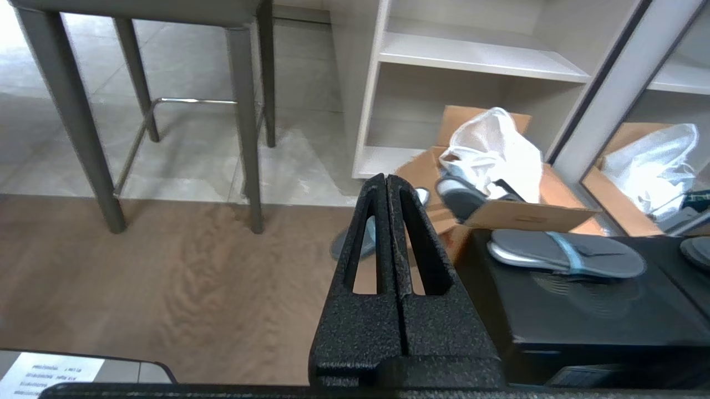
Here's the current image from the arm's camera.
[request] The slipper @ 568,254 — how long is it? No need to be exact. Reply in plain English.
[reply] 30 cm or so.
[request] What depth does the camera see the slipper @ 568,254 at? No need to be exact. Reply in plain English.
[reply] Roughly 65 cm from the viewpoint.
